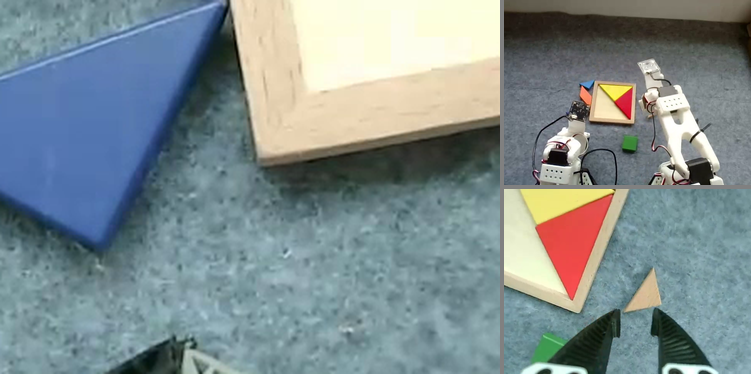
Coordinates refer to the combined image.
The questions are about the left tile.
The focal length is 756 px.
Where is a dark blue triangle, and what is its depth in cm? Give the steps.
Position in the image: (61, 126)
Edge pixels: (46, 59), (108, 241)
Span in pixels = √((108 − 46)² + (241 − 59)²) = 192 px
Real span ≈ 3.3 cm
Distance = focal length × real span ÷ span in pixels = 756 × 3.3 ÷ 192 = 13.0 cm
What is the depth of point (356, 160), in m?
0.133
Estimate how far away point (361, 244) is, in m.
0.132
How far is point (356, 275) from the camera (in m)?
0.132
